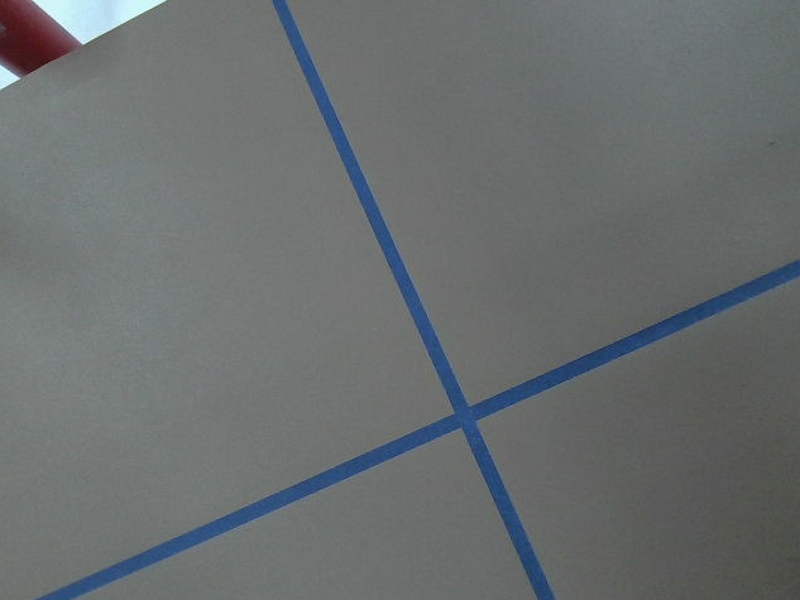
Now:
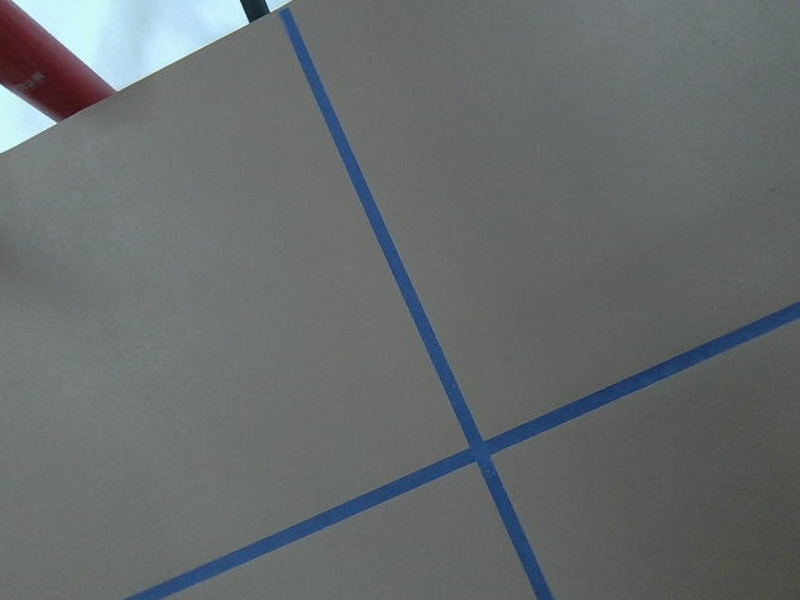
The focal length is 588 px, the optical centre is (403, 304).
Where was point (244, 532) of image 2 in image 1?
[221, 502]
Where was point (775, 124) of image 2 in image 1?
[776, 74]
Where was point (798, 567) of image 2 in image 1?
[792, 533]
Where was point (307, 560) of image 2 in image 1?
[287, 530]
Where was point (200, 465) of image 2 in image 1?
[174, 434]
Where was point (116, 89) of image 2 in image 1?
[83, 41]
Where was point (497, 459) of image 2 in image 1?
[482, 425]
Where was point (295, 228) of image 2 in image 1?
[272, 186]
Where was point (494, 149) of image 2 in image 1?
[481, 102]
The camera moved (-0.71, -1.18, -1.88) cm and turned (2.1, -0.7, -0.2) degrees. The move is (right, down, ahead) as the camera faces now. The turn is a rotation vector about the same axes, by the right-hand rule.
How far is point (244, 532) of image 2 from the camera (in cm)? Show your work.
Same point in image 1: (221, 502)
Lens distortion: small
Corrected for the turn = (221, 502) rotated by (-2.1, 0.7, 0.2) degrees = (226, 525)
Disparity in x = 226 − 244 = -18 px
Pixels from centre = 226 − 403 = -177 px
Depth = (focal length × move right − pixels from centre × move ahead) ÷ disparity = (588 × (-0.71) − (-177) × (-1.88)) ÷ (-18) = (-417.48 − 332.76) ÷ (-18) = -750.24 ÷ (-18) = 41.7 cm
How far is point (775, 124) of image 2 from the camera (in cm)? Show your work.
Same point in image 1: (776, 74)
Lens distortion: small
Corrected for the turn = (776, 74) rotated by (-2.1, 0.7, 0.2) degrees = (782, 98)
Disparity in y = 98 − 124 = -26 px
Pixels from centre = 98 − 304 = -206 px
Depth = (focal length × move down − pixels from centre × move ahead) ÷ disparity = (588 × (-1.18) − (-206) × (-1.88)) ÷ (-26) = (-693.84 − 387.28) ÷ (-26) = -1081.12 ÷ (-26) = 41.6 cm
